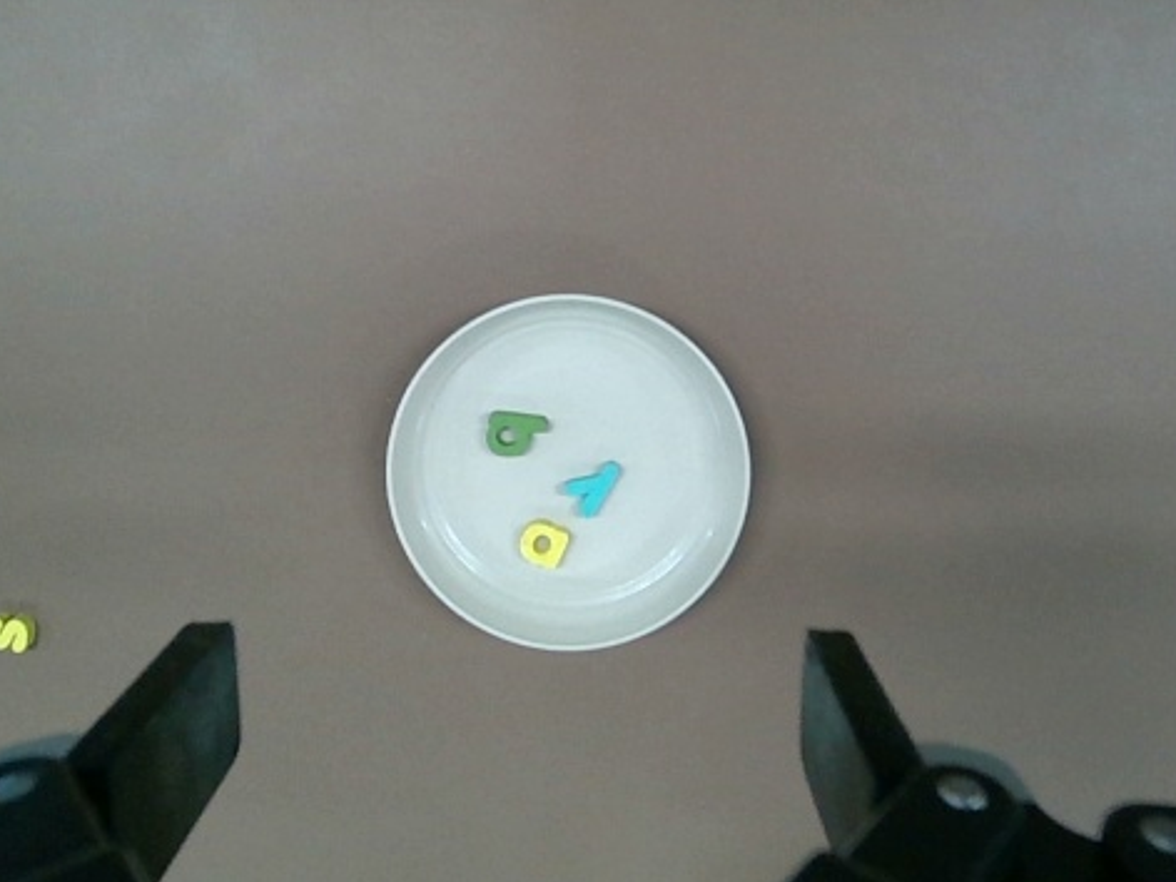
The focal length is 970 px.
the plate at 571,526 span across: 198 mm
depth at the plate at 571,526: 547 mm
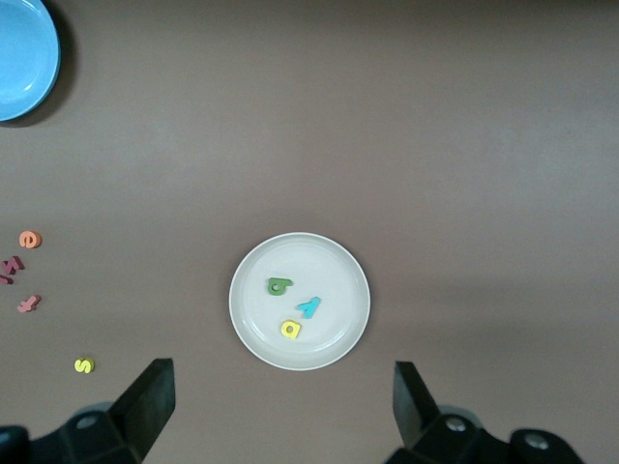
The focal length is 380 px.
depth at the plate at 300,321: 547 mm
